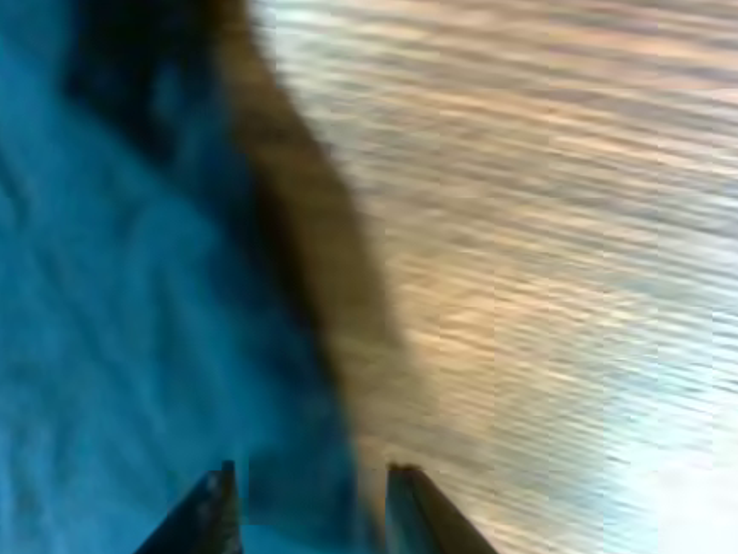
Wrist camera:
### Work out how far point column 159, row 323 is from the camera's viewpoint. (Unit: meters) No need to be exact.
Somewhere near 0.12 m.

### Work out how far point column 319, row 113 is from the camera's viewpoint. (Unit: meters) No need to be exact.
Somewhere near 0.10 m.

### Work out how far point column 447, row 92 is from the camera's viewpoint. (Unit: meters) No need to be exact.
Somewhere near 0.09 m.

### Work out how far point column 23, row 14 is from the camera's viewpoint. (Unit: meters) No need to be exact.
Somewhere near 0.10 m.

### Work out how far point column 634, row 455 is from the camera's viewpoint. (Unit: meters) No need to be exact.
Somewhere near 0.11 m.

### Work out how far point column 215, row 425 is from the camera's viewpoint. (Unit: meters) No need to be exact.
Somewhere near 0.13 m.

